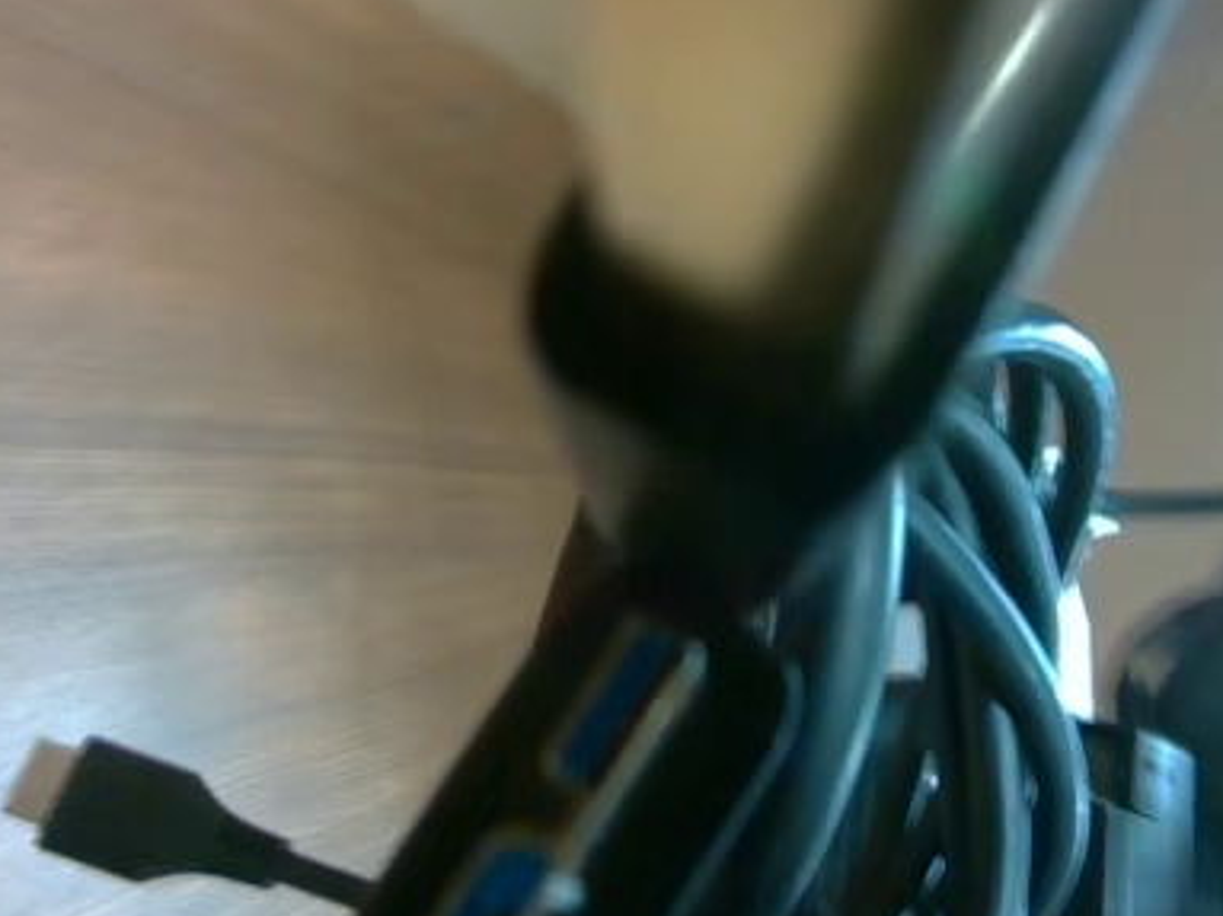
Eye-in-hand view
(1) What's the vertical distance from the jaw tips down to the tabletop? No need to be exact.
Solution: The tips are 248 mm up.
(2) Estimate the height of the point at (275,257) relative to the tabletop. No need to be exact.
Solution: Its height is 0 mm.
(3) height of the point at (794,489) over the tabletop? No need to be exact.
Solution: Its height is 273 mm.
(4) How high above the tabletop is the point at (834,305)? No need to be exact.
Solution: Its height is 278 mm.
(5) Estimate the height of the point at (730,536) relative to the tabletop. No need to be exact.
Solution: Its height is 268 mm.
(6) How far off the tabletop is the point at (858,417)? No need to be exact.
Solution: Its height is 278 mm.
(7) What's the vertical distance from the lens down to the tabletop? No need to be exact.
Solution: It's 293 mm up.
